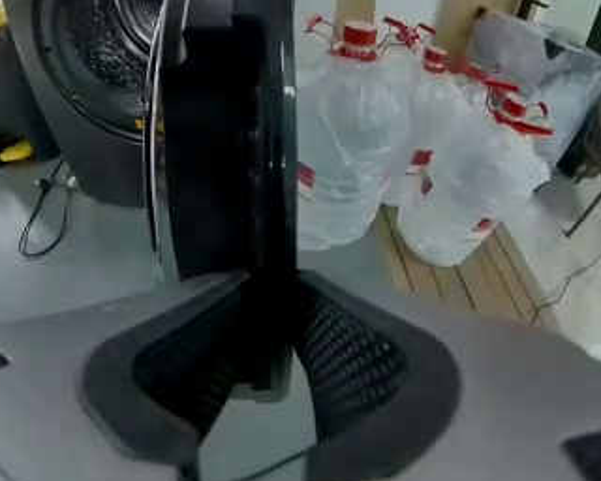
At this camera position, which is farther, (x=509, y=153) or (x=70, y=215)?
(x=70, y=215)

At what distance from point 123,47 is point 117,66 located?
0.054 metres

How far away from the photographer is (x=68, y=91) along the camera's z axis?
0.464 metres

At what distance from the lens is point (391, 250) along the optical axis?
93.3 centimetres

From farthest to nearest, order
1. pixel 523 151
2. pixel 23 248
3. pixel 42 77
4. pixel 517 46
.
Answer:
pixel 517 46 > pixel 23 248 > pixel 523 151 > pixel 42 77

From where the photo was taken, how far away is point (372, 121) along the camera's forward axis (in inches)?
19.17

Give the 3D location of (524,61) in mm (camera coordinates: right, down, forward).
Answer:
(985, -659, 883)

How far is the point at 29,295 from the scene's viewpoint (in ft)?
2.003

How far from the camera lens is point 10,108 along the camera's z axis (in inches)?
24.01

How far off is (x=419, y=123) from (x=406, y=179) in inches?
8.11

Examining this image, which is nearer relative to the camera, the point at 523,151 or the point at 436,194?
the point at 523,151

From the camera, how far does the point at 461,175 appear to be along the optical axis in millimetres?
664

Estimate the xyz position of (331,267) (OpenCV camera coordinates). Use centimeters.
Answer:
(8.1, 7.3, 78.6)

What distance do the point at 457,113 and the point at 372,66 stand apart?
0.394 m

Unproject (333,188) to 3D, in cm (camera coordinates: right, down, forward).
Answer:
(7.2, -10.8, 61.4)

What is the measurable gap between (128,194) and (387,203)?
86.1 cm

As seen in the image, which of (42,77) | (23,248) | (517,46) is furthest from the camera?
(517,46)

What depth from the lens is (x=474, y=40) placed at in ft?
3.665

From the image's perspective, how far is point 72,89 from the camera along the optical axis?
0.465 m

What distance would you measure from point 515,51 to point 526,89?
186mm

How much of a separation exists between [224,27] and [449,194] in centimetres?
76.7

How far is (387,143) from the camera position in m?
0.540
